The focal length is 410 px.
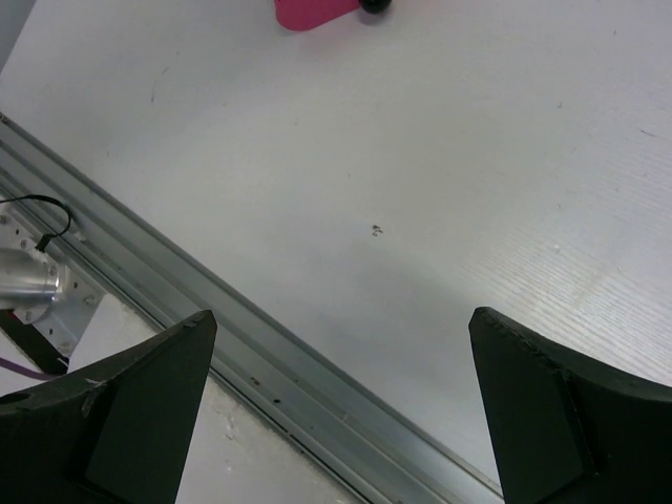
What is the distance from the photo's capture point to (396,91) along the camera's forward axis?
354 mm

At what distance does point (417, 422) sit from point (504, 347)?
23.2 cm

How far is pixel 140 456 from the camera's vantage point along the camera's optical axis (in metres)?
0.10

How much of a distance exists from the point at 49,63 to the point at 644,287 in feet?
2.20

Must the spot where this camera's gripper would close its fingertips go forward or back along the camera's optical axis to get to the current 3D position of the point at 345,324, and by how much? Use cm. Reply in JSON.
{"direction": "forward", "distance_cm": 19.9}

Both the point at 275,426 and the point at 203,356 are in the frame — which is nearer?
the point at 203,356

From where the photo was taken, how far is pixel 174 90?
43.8cm

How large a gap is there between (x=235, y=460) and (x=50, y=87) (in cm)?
49.2

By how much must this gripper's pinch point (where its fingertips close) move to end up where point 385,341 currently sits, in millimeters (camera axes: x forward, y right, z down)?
(186, 38, 47)

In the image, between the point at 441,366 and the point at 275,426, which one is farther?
the point at 275,426

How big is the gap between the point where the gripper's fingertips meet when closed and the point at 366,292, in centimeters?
19.7

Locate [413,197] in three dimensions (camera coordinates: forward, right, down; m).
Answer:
(0.340, 0.059, -0.047)

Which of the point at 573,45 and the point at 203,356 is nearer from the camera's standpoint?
the point at 203,356

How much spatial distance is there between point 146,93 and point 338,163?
0.814 ft

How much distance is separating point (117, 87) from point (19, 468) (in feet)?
1.67

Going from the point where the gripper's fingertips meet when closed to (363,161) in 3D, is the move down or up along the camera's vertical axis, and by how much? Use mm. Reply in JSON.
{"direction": "up", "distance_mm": 104}

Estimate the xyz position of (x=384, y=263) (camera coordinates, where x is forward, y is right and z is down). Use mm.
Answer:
(342, 36, 7)

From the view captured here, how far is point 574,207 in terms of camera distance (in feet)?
0.98

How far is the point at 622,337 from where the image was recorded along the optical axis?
280mm

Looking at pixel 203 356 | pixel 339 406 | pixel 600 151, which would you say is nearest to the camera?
pixel 203 356

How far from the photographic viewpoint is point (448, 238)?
12.85 inches

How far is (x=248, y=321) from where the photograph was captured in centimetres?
37.9

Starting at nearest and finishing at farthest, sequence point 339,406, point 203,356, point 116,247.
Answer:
1. point 203,356
2. point 339,406
3. point 116,247

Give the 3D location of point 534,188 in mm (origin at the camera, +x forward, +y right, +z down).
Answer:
(309, 146, -50)

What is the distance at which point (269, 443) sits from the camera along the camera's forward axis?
35.4 centimetres

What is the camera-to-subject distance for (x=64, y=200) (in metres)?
0.48

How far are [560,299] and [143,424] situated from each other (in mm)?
285
